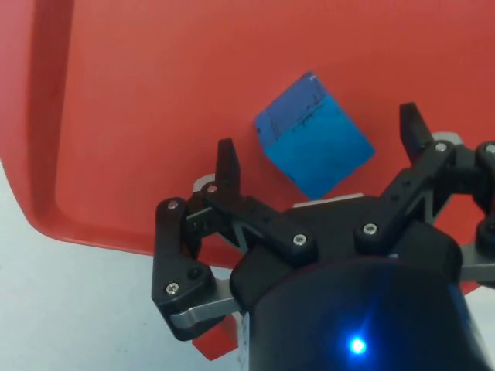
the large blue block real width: 4.9 centimeters.
